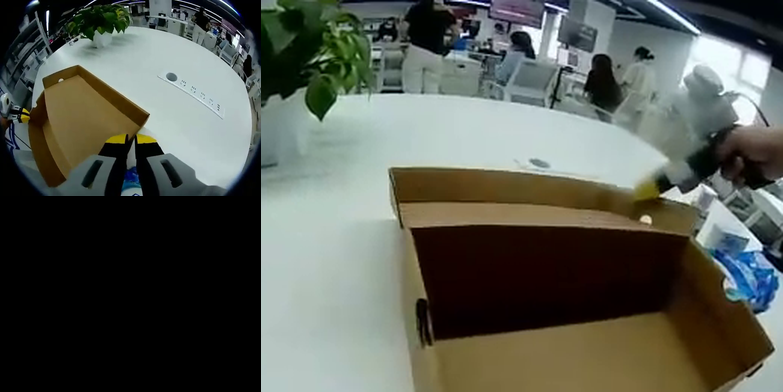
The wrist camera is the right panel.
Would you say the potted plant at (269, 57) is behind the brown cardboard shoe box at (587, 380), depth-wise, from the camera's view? Yes.
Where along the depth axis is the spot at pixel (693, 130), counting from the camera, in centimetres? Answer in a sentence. The camera is separated from the spot at pixel (693, 130) by 32.1 cm.
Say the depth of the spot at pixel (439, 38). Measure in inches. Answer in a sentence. The spot at pixel (439, 38) appears at a camera distance of 96.4 in.
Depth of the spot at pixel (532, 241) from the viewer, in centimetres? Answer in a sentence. The camera sees the spot at pixel (532, 241) at a depth of 22.2 cm.
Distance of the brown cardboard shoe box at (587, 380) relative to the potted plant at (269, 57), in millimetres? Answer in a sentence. The real-world distance between the potted plant at (269, 57) and the brown cardboard shoe box at (587, 380) is approximately 512 mm.
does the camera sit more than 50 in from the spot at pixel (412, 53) Yes.
